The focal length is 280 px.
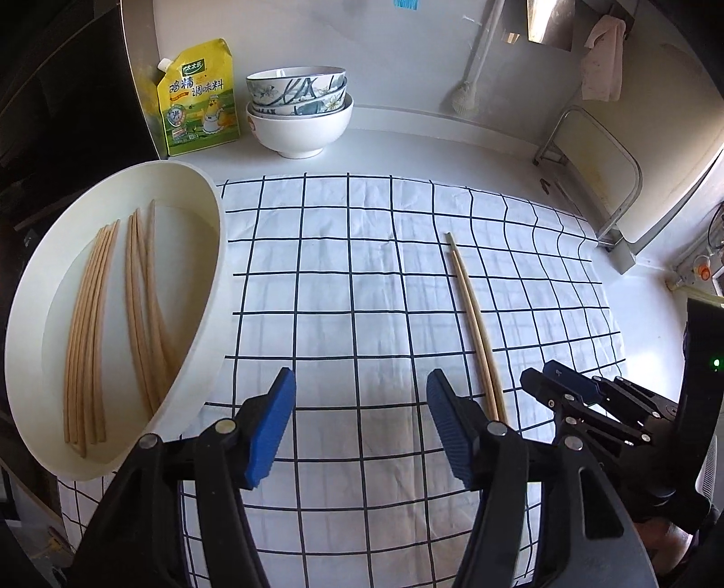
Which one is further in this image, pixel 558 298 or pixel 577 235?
pixel 577 235

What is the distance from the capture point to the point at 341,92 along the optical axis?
0.250 metres

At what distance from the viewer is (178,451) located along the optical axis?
6.4cm

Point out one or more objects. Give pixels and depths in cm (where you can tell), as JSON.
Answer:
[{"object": "yellow seasoning pouch", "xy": [198, 99], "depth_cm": 27.3}, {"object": "white oval tray", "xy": [216, 253]}, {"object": "checked cloth", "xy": [343, 280], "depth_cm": 24.6}]

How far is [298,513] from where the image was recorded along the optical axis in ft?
0.503

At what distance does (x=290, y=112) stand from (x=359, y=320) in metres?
0.235

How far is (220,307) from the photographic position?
150mm

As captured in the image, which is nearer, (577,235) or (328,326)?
(328,326)

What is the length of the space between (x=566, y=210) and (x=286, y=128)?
0.450 m

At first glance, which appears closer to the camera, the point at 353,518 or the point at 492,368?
the point at 353,518

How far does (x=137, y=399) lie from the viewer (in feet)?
0.493

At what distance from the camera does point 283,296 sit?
0.232m

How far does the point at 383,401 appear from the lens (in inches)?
7.92

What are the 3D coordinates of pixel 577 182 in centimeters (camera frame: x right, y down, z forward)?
(43.3, -24.2, 38.9)

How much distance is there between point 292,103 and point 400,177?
0.148 metres

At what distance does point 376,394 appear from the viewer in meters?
0.203

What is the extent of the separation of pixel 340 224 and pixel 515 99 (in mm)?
394

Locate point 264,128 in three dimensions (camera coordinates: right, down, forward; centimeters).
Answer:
(-11.1, -20.0, 25.8)
